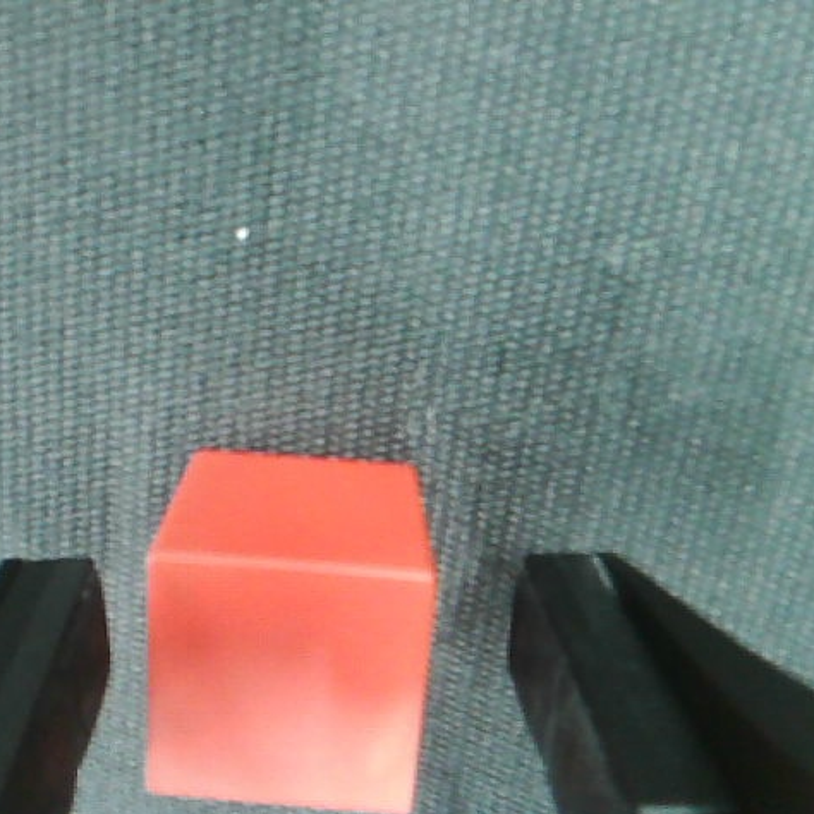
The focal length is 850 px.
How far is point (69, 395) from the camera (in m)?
0.126
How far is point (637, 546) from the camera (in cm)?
12.6
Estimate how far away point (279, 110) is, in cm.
11.1
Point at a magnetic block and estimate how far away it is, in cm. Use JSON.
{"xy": [292, 634], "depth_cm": 9.9}
